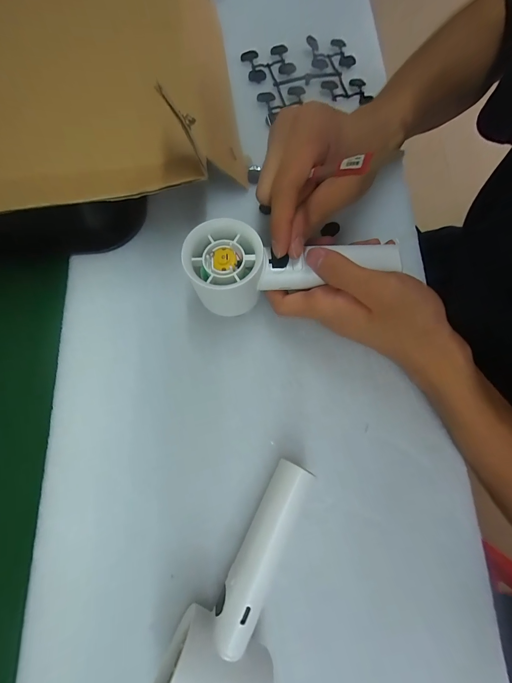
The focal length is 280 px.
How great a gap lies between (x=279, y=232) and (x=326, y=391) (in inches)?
5.12

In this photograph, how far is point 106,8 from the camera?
0.33 m

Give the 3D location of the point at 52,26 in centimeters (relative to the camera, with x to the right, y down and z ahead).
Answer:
(-23.5, -36.4, 32.9)

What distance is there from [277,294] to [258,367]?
0.210 ft

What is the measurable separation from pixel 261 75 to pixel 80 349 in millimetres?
340

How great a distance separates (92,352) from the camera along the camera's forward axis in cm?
23.3

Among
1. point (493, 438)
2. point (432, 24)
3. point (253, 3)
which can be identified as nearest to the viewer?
point (493, 438)

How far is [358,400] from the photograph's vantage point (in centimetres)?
23.4

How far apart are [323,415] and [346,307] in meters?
0.09

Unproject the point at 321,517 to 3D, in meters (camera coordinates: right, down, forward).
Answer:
(0.051, 0.138, 0.223)

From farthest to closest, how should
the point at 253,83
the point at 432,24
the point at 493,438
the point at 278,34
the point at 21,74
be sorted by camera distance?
the point at 432,24
the point at 278,34
the point at 21,74
the point at 253,83
the point at 493,438

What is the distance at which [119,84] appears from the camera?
0.41 meters

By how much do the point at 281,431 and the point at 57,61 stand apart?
0.52 m

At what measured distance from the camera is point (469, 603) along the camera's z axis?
0.686ft

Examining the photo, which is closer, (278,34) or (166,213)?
(166,213)

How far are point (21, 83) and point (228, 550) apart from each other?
578 millimetres

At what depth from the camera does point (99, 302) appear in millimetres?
242

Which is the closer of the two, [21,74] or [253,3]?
[21,74]

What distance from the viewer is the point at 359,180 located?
7.82 inches

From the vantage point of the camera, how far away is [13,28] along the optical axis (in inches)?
12.58

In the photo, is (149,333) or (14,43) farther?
(14,43)

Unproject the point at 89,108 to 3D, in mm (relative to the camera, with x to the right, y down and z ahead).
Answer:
(-243, -341, 416)

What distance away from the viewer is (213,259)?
204 millimetres
